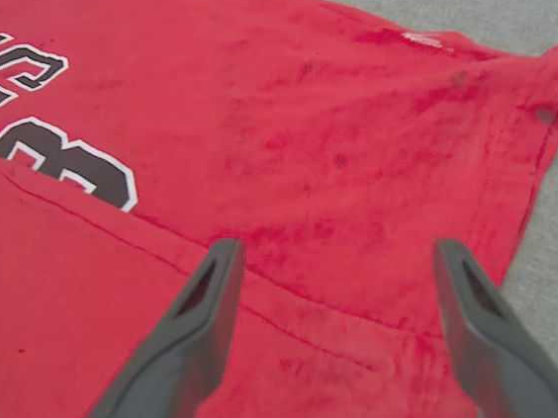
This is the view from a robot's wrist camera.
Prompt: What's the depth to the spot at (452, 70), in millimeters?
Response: 206

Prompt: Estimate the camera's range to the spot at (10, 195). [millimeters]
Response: 209

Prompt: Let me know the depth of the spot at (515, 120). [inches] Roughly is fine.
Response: 8

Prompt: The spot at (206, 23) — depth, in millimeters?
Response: 263

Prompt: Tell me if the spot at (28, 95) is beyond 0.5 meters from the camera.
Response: No.

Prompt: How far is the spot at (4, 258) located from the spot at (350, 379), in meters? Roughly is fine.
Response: 0.14

